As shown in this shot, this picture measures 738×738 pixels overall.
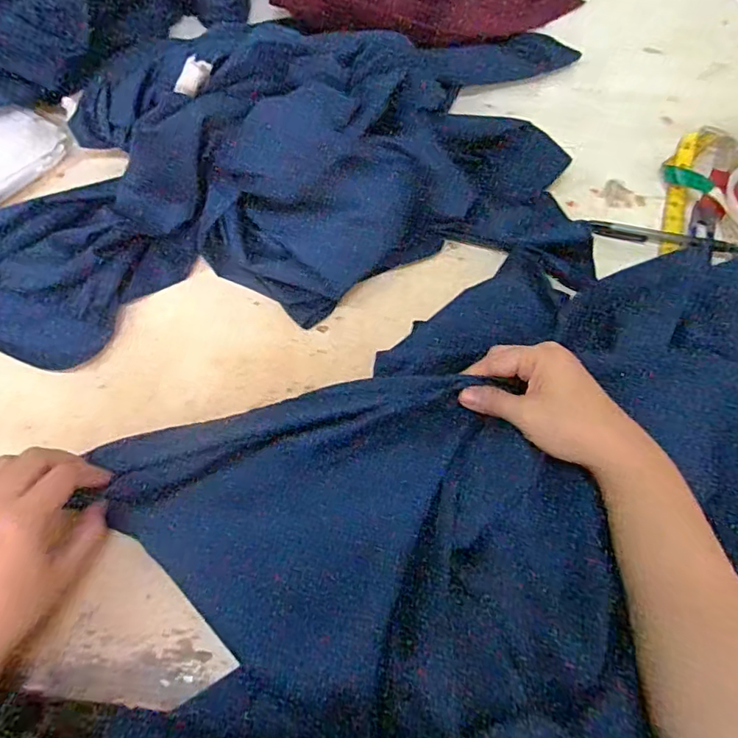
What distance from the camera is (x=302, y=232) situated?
0.45 metres

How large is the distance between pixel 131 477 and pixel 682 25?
35.93 inches

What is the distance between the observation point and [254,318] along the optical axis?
1.498ft

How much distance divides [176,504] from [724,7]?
0.99m

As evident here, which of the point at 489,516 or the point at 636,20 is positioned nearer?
the point at 489,516

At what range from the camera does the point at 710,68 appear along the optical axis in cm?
64.8

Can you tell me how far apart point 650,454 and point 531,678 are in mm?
151

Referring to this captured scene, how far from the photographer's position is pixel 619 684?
0.31 m

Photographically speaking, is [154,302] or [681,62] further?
[681,62]

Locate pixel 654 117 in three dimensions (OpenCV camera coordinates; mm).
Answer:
(342, -305, 608)

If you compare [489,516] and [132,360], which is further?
[132,360]

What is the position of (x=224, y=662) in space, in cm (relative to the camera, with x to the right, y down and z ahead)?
(-8.8, 17.3, 33.3)

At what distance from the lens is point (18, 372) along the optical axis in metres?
0.42

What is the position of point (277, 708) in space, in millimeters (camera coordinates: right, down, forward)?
(-60, 215, 362)

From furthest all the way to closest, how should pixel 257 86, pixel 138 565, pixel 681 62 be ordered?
pixel 681 62, pixel 257 86, pixel 138 565

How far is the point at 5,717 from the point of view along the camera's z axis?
1.011ft

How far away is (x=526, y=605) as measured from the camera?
0.35 m

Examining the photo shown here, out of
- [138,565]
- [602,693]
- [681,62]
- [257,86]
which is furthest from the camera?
[681,62]

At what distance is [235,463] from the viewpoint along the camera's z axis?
37.5 centimetres

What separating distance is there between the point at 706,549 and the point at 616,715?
0.10 m

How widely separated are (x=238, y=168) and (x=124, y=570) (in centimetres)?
32.8

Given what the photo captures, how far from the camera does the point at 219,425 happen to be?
38.9 centimetres

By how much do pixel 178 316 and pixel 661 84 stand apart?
0.65 m
